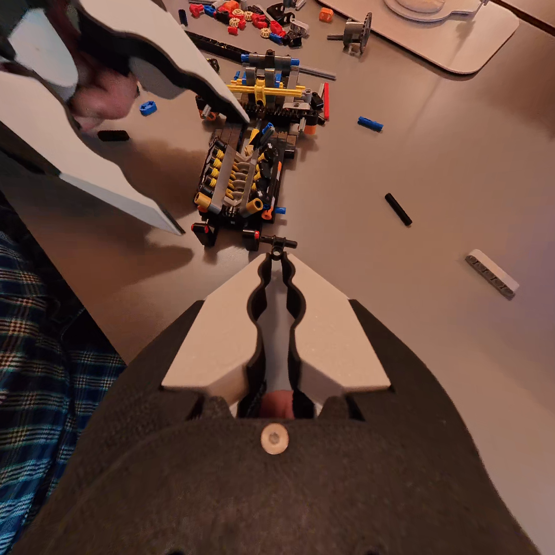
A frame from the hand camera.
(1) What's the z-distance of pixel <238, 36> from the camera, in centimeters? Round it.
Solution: 26 centimeters.
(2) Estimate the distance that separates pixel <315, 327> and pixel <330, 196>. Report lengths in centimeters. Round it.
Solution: 14 centimeters.
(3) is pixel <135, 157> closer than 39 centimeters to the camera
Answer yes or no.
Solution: Yes.
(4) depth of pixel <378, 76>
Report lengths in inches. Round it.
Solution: 10 inches.
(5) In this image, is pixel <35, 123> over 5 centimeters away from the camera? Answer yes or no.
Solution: Yes.
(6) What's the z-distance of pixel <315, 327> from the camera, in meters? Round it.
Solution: 0.08 meters.
